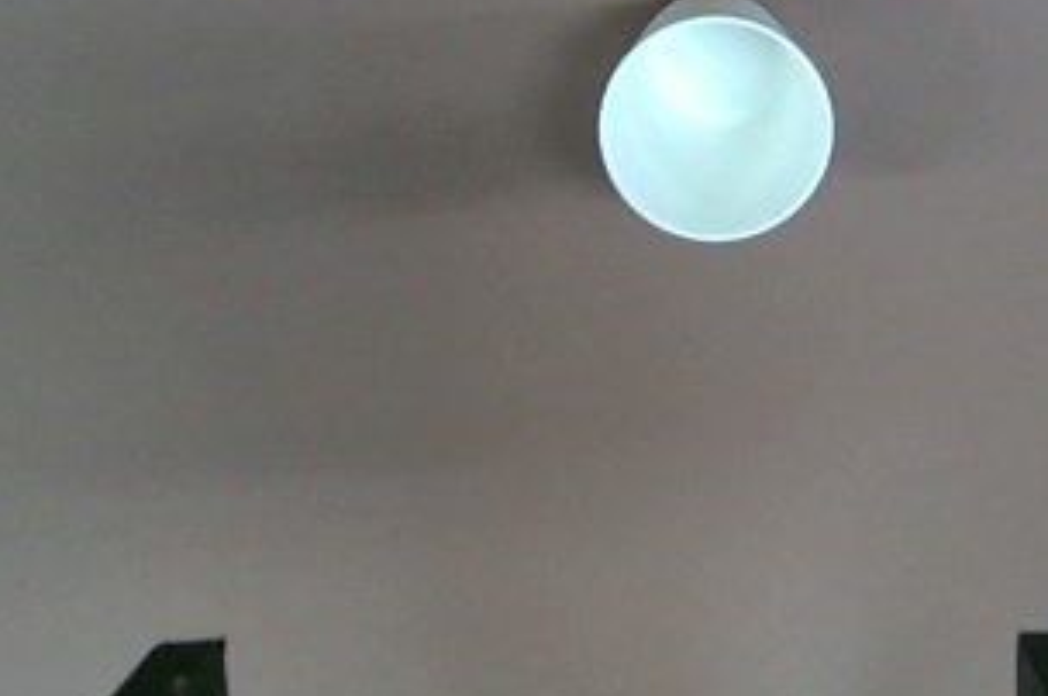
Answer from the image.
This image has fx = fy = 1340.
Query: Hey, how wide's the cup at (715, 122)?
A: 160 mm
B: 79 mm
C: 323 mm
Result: B: 79 mm
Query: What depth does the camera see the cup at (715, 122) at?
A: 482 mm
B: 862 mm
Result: A: 482 mm
